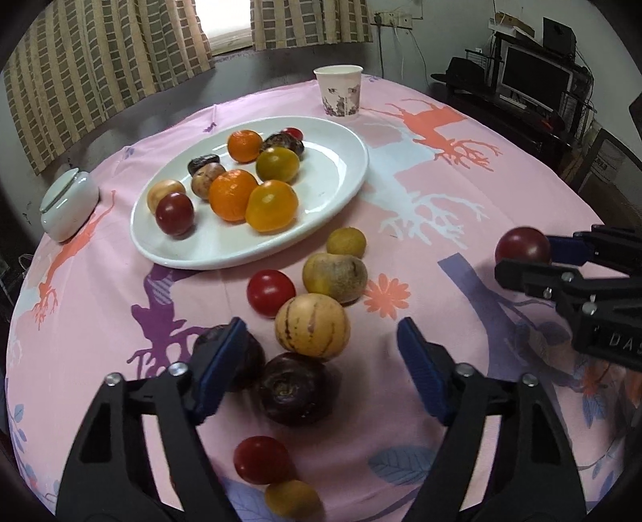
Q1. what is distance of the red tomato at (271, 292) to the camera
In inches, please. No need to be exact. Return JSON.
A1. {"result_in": 6}

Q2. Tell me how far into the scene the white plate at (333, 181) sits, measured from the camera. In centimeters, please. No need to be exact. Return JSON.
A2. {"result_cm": 23}

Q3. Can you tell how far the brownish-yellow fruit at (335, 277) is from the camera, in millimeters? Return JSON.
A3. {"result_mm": 138}

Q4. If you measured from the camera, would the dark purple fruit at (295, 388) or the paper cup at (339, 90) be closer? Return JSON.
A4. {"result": "dark purple fruit"}

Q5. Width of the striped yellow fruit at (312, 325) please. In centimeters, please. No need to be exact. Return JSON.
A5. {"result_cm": 4}

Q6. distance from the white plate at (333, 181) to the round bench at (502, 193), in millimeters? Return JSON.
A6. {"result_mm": 183}

